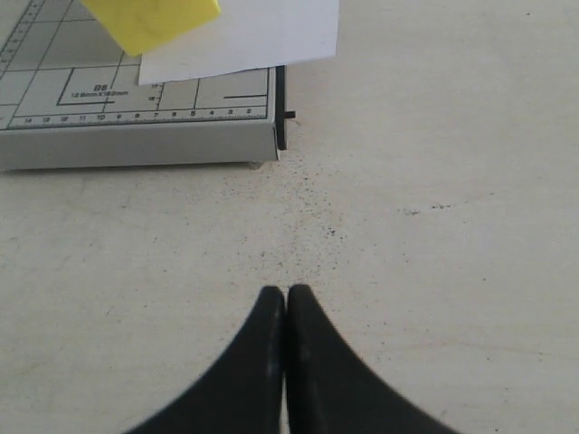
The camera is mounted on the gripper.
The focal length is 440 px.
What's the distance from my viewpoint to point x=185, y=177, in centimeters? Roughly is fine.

about 26 centimeters

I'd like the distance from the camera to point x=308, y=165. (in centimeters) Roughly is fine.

about 26 centimeters

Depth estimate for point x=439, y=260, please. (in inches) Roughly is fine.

about 9 inches

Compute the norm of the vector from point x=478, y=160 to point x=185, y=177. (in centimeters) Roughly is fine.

about 17 centimeters

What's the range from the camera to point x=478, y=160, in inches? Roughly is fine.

about 10 inches

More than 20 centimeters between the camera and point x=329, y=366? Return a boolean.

false

